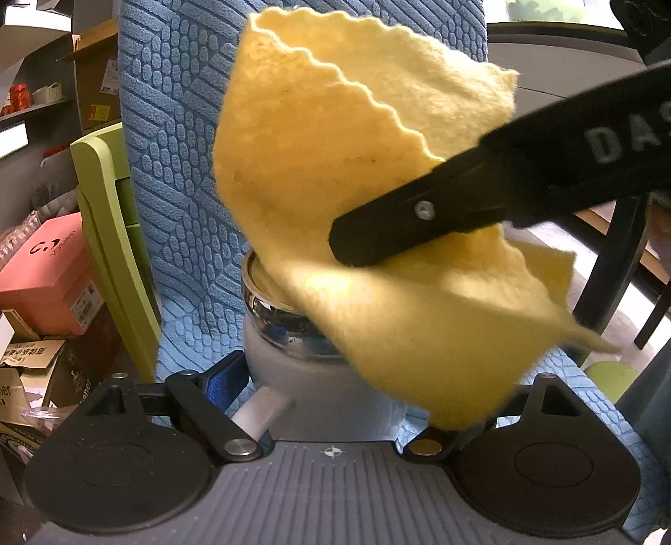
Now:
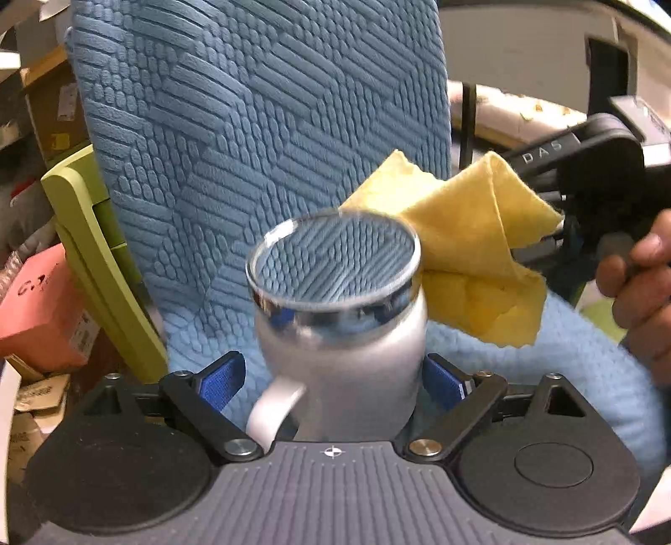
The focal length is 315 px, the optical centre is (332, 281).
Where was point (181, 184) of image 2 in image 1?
[203, 174]
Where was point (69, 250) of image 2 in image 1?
[86, 220]
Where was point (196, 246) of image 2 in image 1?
[207, 239]
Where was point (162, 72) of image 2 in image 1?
[202, 58]
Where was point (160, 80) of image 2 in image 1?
[198, 66]
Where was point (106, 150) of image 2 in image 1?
[135, 126]
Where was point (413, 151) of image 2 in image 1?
hidden
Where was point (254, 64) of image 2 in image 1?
hidden
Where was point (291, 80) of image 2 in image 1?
hidden
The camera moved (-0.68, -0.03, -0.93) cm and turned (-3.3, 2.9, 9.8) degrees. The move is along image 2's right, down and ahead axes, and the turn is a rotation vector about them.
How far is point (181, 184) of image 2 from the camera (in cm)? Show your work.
In image 1: (203, 174)
Lens distortion: too large to triangulate
Depth by eye ≈ 22.6 cm
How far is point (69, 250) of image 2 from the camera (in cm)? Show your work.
In image 1: (86, 220)
Lens distortion: too large to triangulate
Depth by eye ≈ 32.0 cm
